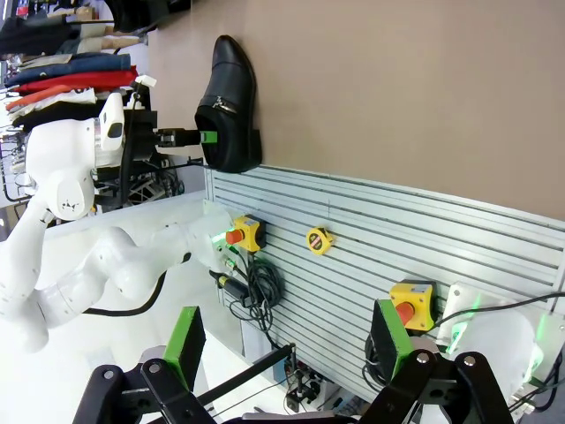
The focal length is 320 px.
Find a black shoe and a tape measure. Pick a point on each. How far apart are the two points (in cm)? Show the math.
Black shoe: at (224, 112), depth ≈ 52.8 cm
Tape measure: at (319, 238), depth ≈ 70.6 cm
Offset in the image plane ≈ 29.2 cm
Depth offset = 70.6 − 52.8 = 17.8 cm
Distance = √(offset in the image plane² + depth offset²) = √(29.2² + 17.8²) = 34.2 cm
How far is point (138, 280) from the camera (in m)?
0.720
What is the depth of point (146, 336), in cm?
192.9
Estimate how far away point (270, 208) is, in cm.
83.8
